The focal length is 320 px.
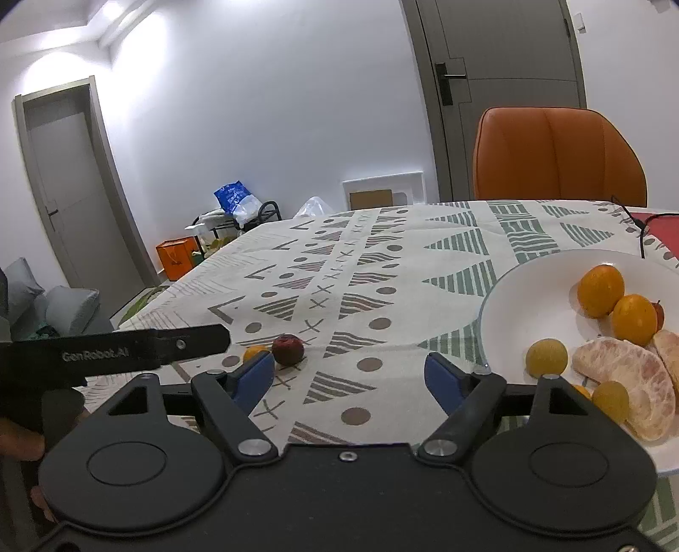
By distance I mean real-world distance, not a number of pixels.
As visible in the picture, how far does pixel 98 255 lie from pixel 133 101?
1305 millimetres

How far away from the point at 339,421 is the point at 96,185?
285.7 cm

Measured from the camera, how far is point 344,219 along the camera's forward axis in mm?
527

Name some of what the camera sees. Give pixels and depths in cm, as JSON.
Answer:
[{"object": "plate", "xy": [522, 297], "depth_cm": 20.9}, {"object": "chair", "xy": [559, 156], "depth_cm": 60.5}]

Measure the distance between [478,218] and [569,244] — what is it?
0.449 ft

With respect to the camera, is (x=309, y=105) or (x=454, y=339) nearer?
(x=454, y=339)

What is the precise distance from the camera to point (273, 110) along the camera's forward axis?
1.66 m

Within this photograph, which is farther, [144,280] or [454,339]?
[144,280]

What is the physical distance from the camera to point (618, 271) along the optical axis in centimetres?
19.3

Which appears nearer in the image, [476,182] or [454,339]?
[454,339]

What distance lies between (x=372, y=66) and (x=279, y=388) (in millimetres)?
1679

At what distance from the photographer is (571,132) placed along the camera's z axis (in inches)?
22.56

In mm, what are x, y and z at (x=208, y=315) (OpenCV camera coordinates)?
(-159, 40, 333)

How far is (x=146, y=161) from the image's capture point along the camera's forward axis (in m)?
2.10

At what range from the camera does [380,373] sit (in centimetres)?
21.6

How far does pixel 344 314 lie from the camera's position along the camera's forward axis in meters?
0.29

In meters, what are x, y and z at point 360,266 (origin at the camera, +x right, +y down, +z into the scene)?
(0.014, -0.015, 0.359)

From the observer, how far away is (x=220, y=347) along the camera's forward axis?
18.0 centimetres
